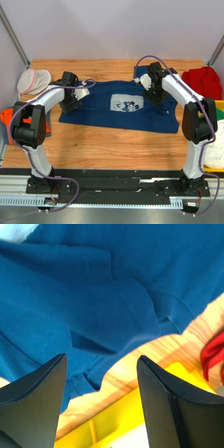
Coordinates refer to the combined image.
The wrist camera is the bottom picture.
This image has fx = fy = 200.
Looking at this frame, how far are the fingertips from the navy cloth @ 22,294 (meters)? Round it. Number only.
=> 0.09
